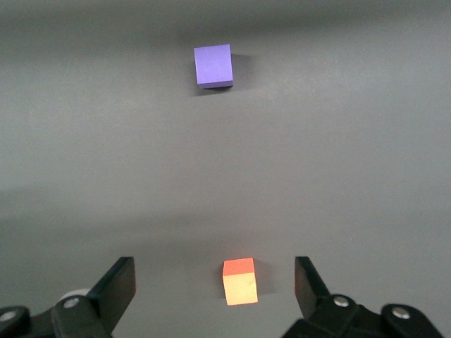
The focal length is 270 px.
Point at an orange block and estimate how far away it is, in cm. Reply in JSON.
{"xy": [238, 272], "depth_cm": 51.7}
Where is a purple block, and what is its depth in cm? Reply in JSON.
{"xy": [213, 59], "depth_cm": 45.4}
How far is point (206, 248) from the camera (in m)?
0.569
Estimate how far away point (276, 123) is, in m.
0.523
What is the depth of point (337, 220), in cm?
54.6
